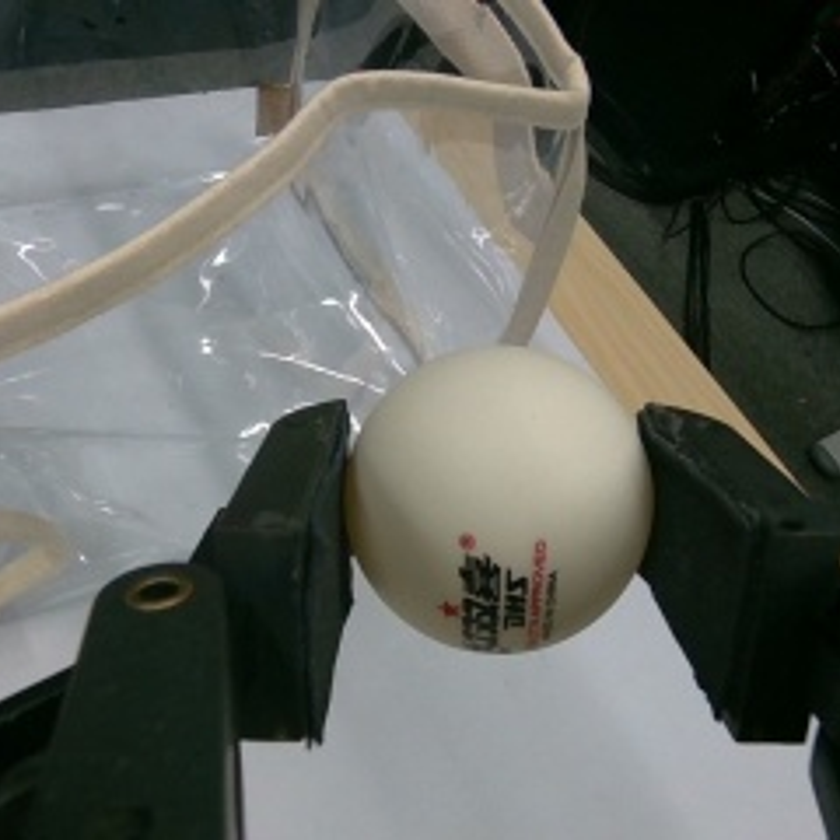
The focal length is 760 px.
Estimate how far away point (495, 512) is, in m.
0.08
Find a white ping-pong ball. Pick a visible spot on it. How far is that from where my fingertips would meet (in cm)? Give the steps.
Where the fingertips would meet: at (493, 463), depth ≈ 11.2 cm
White ping-pong ball: at (498, 470), depth ≈ 8.3 cm
Ahead = object depth − fingertip depth = 8.3 − 11.2 = -2.9 cm
Right of the fingertips ≈ -0.2 cm
Down from the fingertips ≈ -0.1 cm
Distance = √(ahead² + right² + down²) = √((-2.9)² + (-0.2)² + (-0.1)²) = 2.9 cm
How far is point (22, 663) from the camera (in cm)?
26.9
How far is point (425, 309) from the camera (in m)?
0.41
